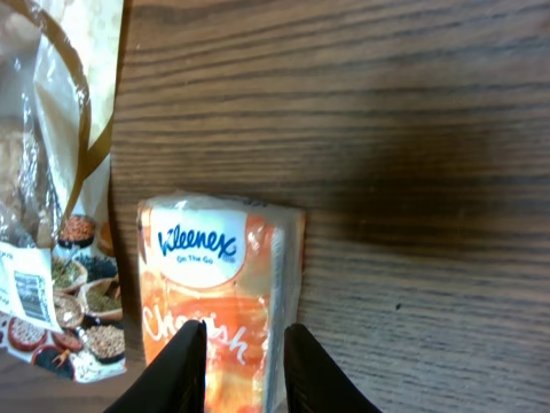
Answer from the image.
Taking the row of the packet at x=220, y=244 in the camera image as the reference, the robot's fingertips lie below it.
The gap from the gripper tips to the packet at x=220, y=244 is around 29 millimetres.
